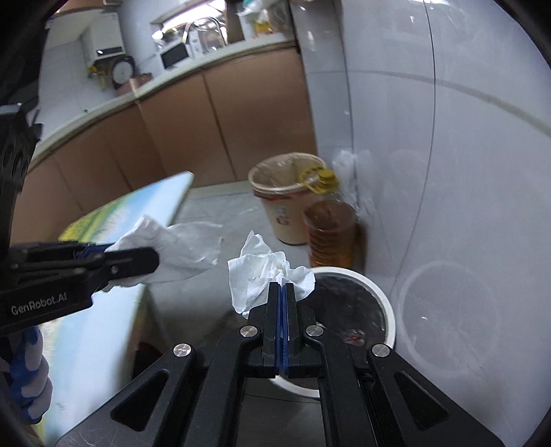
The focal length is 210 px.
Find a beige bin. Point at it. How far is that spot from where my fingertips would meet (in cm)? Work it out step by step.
Where the fingertips would meet: pixel (282, 292), depth ≈ 12.9 cm
Beige bin: pixel (274, 180), depth ≈ 82.0 cm
Forward = object depth - fingertip depth = 82.0 - 12.9 = 69.1 cm
Right of the fingertips ≈ -2.4 cm
Down from the fingertips ≈ -24.8 cm
Distance = sqrt(forward^2 + right^2 + down^2) = sqrt(69.1^2 + (-2.4)^2 + (-24.8)^2) = 73.5 cm
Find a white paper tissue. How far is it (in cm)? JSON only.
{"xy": [259, 266], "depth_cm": 14.5}
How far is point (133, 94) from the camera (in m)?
0.760
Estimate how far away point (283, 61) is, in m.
0.665
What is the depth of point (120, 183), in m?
0.803
